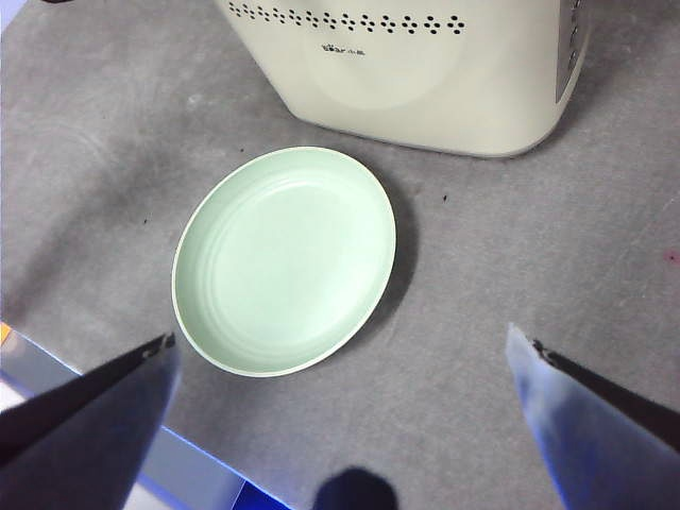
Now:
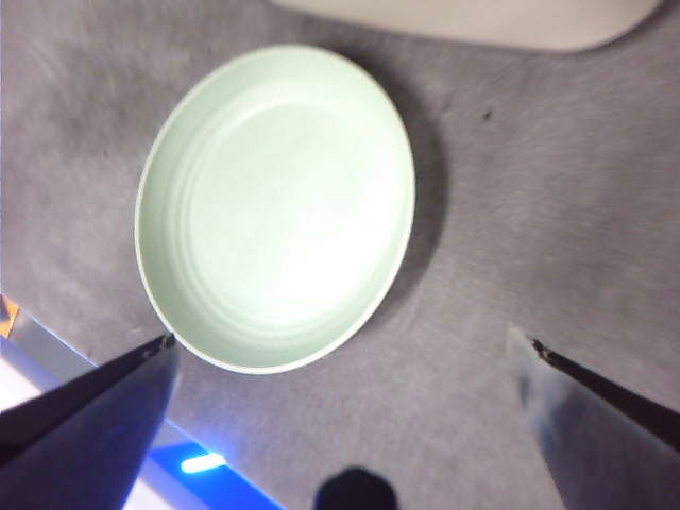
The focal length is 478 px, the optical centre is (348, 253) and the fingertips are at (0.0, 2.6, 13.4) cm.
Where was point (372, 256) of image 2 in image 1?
[361, 290]
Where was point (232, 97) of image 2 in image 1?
[260, 179]
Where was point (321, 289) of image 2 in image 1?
[320, 316]
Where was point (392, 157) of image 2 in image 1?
[379, 222]
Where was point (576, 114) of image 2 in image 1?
[504, 197]
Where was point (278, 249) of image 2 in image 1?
[287, 288]
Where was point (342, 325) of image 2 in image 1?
[338, 338]
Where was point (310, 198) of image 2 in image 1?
[315, 251]
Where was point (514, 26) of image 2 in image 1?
[462, 139]
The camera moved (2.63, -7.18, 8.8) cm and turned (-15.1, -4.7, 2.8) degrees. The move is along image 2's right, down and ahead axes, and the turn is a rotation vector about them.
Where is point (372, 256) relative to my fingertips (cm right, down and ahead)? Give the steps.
In image 1: (361, 290)
Lens distortion: small
With the camera's turn undone = (361, 290) rotated by (15.1, 4.7, -2.8) degrees = (400, 161)
Shift in y = 161 - 256 = -95 px
Pixels from centre = 161 - 253 = -92 px
Depth = (focal length × move down - pixels from centre × move ahead) / shift = (478 × (-7.18) - (-92) × 8.8) / (-95) = (-3432.04 - (-809.6)) / (-95) = -2622.44 / (-95) = 27.6 cm
Right of the camera = (x - centre x) × depth / focal length = (372 - 348) × 27.6 / 478 = 1.4 cm
Down from the camera = (y - centre y) × depth / focal length = (256 - 253) × 27.6 / 478 = 0.2 cm
Offset = (right, down, depth) - fingertips = (1.4, 0.2, 27.6) - (0.0, 2.6, 13.4) = (1.4, -2.4, 14.2) cm
If I closed now, would that point be between the fingertips? no
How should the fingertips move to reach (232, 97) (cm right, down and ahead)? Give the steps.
In image 1: (260, 179)
Lens distortion: small
With the camera's turn undone = (260, 179) rotated by (15.1, 4.7, -2.8) degrees = (288, 47)
Shift in x = 288 - 232 = 56 px
Pixels from centre = 288 - 348 = -60 px
Depth = (focal length × move right - pixels from centre × move ahead) / shift = (478 × 2.63 - (-60) × 8.8) / 56 = (1257.14 - (-528)) / 56 = 1785.14 / 56 = 31.9 cm
Right of the camera = (x - centre x) × depth / focal length = (232 - 348) × 31.9 / 478 = -7.7 cm
Down from the camera = (y - centre y) × depth / focal length = (97 - 253) × 31.9 / 478 = -10.4 cm
Offset = (right, down, depth) - fingertips = (-7.7, -10.4, 31.9) - (0.0, 2.6, 13.4) = (-7.7, -13.0, 18.5) cm
If I closed now, would that point be between the fingertips? no
